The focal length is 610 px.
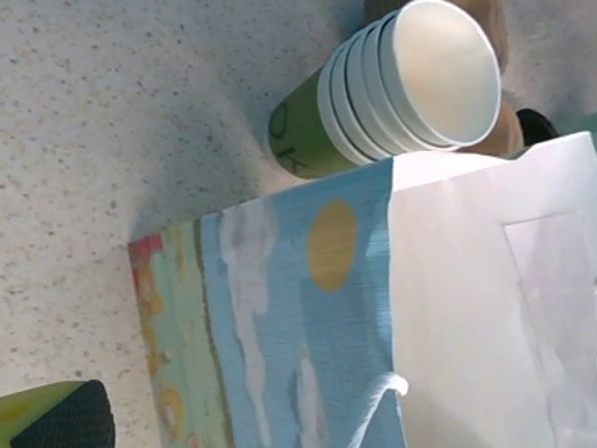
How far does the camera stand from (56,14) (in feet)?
1.314

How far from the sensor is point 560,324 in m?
0.268

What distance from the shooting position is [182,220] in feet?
1.397

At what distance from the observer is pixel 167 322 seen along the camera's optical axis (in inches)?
14.10

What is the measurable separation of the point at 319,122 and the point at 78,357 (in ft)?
0.672

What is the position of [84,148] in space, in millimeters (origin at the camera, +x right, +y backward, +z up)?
(-136, -399, 49)

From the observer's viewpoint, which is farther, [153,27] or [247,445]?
[153,27]

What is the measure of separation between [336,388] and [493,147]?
0.341 m

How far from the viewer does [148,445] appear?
1.295 feet

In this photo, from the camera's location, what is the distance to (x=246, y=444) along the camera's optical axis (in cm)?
27.6

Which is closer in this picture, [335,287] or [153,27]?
[335,287]

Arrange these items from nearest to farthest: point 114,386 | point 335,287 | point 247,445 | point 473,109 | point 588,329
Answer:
point 335,287 < point 588,329 < point 247,445 < point 473,109 < point 114,386

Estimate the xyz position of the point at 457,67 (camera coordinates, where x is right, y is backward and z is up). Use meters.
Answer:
(0.100, -0.366, 0.098)

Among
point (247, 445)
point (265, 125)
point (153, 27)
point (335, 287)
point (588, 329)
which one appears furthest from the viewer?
point (265, 125)

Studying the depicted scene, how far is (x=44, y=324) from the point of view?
1.226 ft

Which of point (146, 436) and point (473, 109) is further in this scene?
point (146, 436)

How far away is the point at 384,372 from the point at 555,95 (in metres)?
0.616

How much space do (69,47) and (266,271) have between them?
25.0cm

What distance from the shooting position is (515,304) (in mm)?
288

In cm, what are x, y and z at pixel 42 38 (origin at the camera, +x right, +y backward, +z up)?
(-16.2, -39.4, 11.8)

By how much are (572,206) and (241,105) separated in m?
0.280

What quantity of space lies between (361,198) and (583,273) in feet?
0.412

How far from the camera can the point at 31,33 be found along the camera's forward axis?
391 mm
